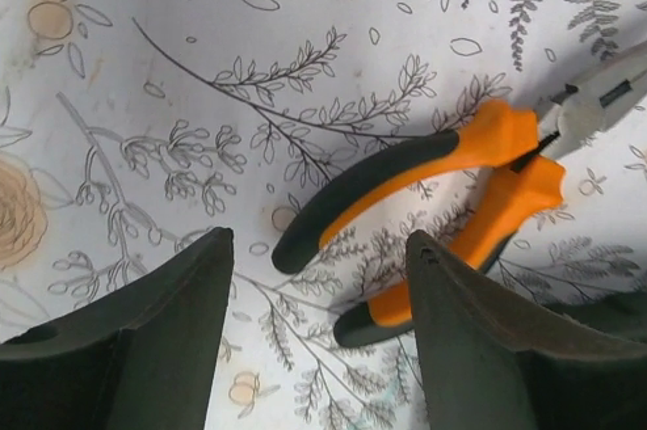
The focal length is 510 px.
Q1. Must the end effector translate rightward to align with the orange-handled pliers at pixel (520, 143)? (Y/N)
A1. Y

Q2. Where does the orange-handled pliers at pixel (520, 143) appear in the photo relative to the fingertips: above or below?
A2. above

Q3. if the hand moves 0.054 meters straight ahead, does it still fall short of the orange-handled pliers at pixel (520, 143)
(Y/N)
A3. N

